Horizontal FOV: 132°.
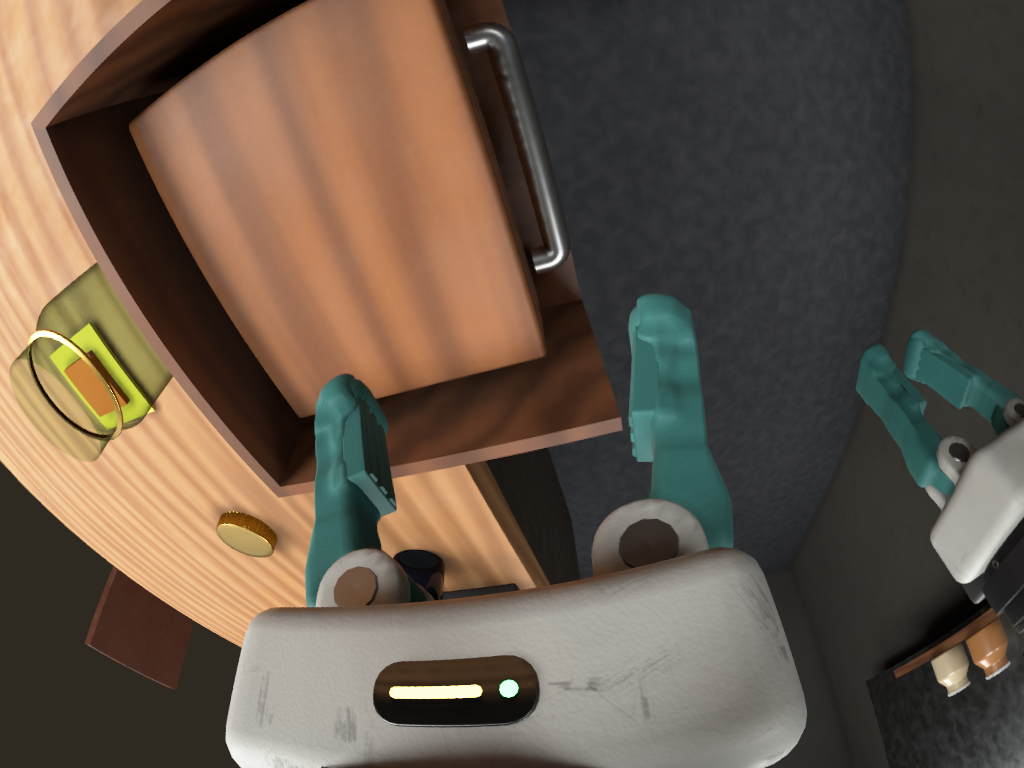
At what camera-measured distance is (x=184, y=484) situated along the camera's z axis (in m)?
0.38

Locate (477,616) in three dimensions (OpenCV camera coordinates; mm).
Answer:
(-4, 27, 46)

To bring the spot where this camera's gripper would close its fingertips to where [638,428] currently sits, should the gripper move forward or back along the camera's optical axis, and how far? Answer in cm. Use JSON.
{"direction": "back", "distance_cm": 3.6}

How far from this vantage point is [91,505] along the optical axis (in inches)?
16.81

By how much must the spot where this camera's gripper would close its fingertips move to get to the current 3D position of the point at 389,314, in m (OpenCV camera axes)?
(-0.046, -0.023, 0.053)

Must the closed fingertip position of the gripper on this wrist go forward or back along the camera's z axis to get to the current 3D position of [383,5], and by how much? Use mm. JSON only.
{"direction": "back", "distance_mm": 22}

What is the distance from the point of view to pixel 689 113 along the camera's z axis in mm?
831

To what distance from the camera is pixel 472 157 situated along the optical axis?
5.41 inches

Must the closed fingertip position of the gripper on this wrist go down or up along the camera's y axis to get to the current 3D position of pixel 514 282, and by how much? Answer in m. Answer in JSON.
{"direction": "up", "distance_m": 0.034}

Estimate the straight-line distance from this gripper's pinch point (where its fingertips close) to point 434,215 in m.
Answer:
0.07

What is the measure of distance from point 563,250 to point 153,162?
7.09 inches

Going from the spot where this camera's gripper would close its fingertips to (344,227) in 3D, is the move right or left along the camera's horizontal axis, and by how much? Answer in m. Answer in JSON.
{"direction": "left", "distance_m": 0.059}

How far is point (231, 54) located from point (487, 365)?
0.17 meters

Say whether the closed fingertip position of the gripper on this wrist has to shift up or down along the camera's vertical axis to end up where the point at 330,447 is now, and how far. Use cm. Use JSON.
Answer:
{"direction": "down", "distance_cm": 2.1}

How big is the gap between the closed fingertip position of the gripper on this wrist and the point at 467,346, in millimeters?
68

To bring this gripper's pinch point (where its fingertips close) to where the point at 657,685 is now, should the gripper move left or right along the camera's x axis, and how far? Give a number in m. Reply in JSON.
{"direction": "right", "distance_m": 0.018}

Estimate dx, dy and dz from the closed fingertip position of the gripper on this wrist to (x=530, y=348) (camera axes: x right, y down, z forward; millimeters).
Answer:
(12, -10, 67)

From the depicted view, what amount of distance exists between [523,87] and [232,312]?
0.15 metres

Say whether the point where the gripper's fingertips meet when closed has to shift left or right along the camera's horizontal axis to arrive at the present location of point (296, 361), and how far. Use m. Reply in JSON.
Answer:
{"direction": "left", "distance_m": 0.096}

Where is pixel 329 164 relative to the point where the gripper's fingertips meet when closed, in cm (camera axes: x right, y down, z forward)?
(-6.0, -7.2, 1.2)
